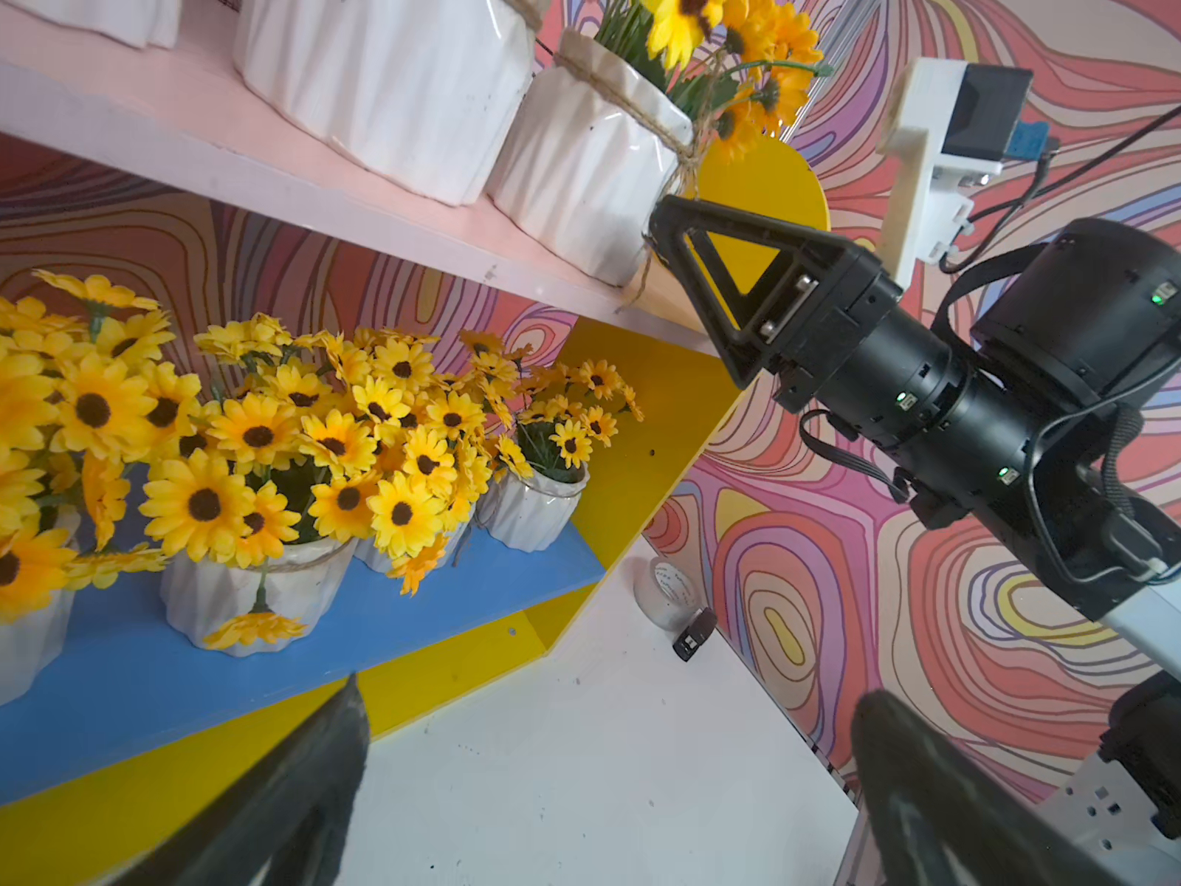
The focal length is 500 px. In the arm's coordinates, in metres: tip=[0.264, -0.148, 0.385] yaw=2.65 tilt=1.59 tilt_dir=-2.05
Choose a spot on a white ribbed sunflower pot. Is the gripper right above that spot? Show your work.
White ribbed sunflower pot: pixel (399, 78)
Spot straight below the gripper: below the image
Offset right in the image ≈ -0.116 m
Offset up in the image ≈ 0.126 m
Image right, in the arm's axes = (cos(yaw), sin(yaw)) = (cos(2.65), sin(2.65)) = (-0.882, 0.472)
Image up, in the arm's axes = (-sin(yaw), cos(yaw)) = (-0.472, -0.882)
Move = offset right × image right + offset up × image up = -0.116 × (-0.882, 0.472) + 0.126 × (-0.472, -0.882) = (0.043, -0.166) m
New position = tip + move = (0.264, -0.148) + (0.043, -0.166) = (0.307, -0.314) m
Length of the move = √(0.043² + (-0.166)²) = 0.171 m
Lined up (within 0.02 m)? 0.171 ≥ 0.02, so no
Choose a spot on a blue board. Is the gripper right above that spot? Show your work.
Blue board: pixel (128, 690)
Spot straight below the gripper: below the image
Offset right in the image ≈ -0.134 m
Offset up in the image ≈ 0.105 m
Image right, in the arm's axes = (cos(yaw), sin(yaw)) = (cos(2.65), sin(2.65)) = (-0.882, 0.472)
Image up, in the arm's axes = (-sin(yaw), cos(yaw)) = (-0.472, -0.882)
Move = offset right × image right + offset up × image up = -0.134 × (-0.882, 0.472) + 0.105 × (-0.472, -0.882) = (0.069, -0.156) m
New position = tip + move = (0.264, -0.148) + (0.069, -0.156) = (0.333, -0.304) m
Length of the move = √(0.069² + (-0.156)²) = 0.171 m
Lined up (within 0.02 m)? 0.171 ≥ 0.02, so no
